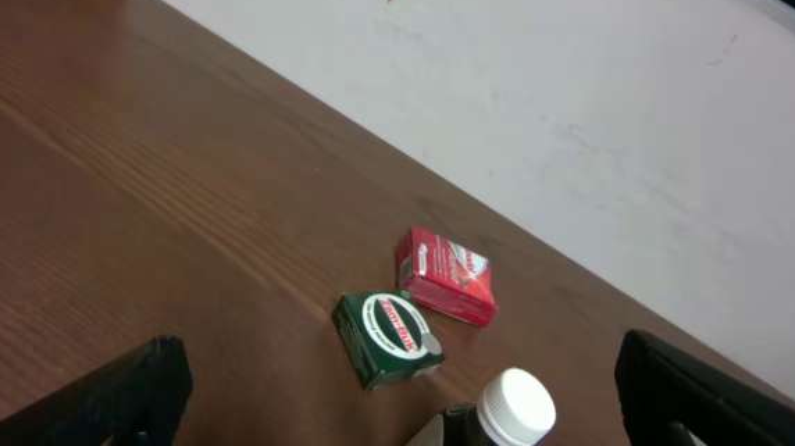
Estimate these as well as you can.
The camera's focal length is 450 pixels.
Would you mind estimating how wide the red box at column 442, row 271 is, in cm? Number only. 9.5
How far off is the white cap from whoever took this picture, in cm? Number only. 19.1
